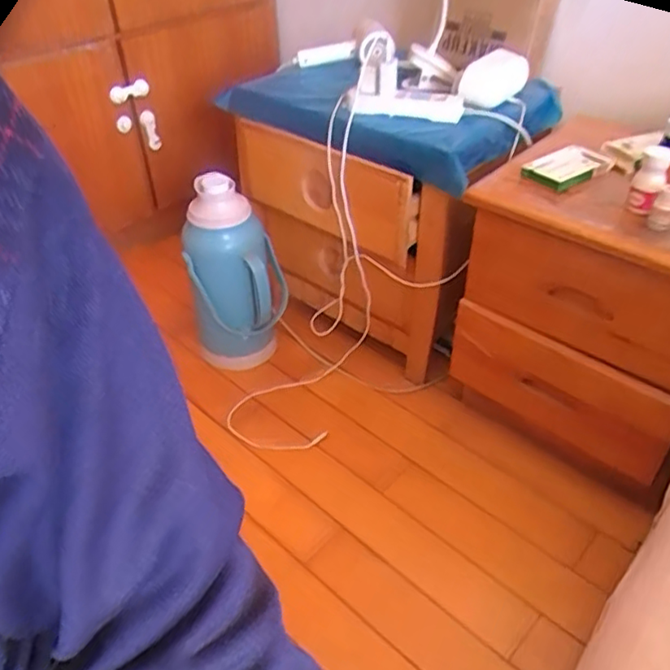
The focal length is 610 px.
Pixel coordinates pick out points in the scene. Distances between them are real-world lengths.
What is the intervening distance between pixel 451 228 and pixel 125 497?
2.593ft

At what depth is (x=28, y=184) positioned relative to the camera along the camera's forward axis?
0.209 metres

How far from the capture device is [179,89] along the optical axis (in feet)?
4.866

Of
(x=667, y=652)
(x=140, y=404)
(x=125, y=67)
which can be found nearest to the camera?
(x=140, y=404)

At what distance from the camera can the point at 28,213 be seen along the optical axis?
207mm

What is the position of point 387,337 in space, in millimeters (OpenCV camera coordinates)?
(101, 4, 1181)

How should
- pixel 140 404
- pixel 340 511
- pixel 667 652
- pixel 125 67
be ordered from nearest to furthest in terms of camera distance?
pixel 140 404 < pixel 667 652 < pixel 340 511 < pixel 125 67

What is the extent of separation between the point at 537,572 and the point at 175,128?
1246 mm

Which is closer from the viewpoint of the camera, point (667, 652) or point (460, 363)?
point (667, 652)

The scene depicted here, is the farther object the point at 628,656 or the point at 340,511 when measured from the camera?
the point at 340,511

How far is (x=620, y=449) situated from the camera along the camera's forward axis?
0.930m

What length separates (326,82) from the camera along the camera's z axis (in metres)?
1.099

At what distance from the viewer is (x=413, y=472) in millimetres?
1081

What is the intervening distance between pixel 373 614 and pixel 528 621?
21.7 cm

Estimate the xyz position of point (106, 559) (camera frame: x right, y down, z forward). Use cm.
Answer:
(-10.1, 9.9, 27.0)

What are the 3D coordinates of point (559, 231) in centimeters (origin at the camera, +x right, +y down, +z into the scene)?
(28.9, -13.4, 79.4)

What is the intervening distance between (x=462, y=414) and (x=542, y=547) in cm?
29.1

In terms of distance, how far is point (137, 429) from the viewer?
26.9 centimetres

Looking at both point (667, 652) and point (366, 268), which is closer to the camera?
point (667, 652)

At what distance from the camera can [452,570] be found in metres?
0.923

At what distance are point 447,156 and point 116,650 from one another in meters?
0.796

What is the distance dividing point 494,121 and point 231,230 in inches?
18.53

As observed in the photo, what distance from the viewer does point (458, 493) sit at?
40.79 inches
